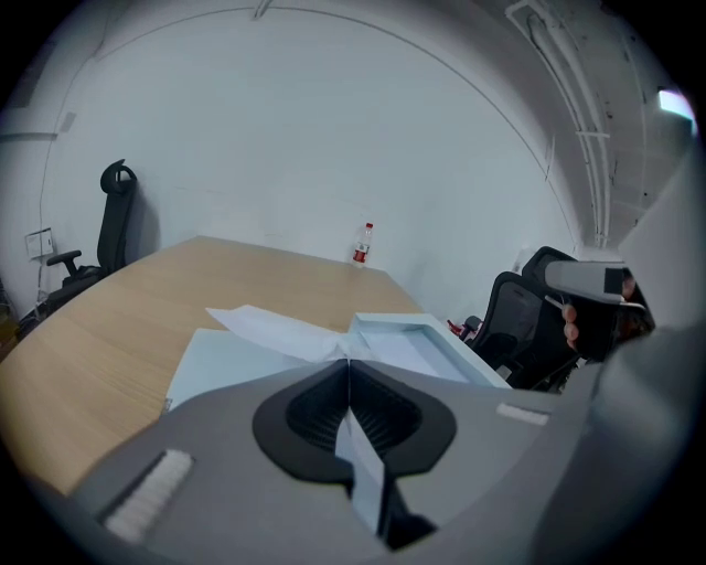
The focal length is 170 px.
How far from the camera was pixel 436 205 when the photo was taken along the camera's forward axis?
854 mm

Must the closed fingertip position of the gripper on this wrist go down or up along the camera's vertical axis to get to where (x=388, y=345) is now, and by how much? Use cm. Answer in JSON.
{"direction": "down", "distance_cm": 8.6}

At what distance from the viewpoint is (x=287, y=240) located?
0.771 meters

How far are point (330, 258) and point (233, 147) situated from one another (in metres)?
0.717

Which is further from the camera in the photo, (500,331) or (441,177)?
(441,177)

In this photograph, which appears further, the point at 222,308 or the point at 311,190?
the point at 311,190

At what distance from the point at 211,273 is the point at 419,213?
98.1 cm

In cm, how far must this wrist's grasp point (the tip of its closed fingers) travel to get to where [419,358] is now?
27.3

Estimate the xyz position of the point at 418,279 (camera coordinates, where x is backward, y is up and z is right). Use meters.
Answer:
(-1.030, -0.004, 0.446)

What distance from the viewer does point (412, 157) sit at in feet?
2.360

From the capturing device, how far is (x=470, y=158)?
766 mm

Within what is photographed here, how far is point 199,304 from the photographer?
289 millimetres

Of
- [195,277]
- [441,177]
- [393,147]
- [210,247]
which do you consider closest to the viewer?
[195,277]

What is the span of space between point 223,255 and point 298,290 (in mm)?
353

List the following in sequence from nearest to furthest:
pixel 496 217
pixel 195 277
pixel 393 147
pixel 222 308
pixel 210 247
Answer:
pixel 222 308 < pixel 195 277 < pixel 210 247 < pixel 393 147 < pixel 496 217

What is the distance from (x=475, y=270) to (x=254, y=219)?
152.7 centimetres

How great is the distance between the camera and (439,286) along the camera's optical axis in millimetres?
1095

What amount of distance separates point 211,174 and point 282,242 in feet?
1.577

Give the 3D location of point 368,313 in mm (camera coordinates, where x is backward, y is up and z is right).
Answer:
(-352, -75, 41)

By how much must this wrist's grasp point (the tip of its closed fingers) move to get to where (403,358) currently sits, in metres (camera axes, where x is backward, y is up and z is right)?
(-0.198, -0.106, 0.100)

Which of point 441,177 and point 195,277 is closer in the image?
point 195,277

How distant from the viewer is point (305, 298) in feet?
1.475

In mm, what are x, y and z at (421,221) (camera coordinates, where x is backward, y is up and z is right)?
(-877, 331, 412)

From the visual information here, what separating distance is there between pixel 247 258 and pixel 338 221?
0.446 meters

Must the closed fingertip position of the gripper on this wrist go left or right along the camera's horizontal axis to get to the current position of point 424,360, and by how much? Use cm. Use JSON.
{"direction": "right", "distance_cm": 14.8}

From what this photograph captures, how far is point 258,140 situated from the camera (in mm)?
551

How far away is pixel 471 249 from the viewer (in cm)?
104.0
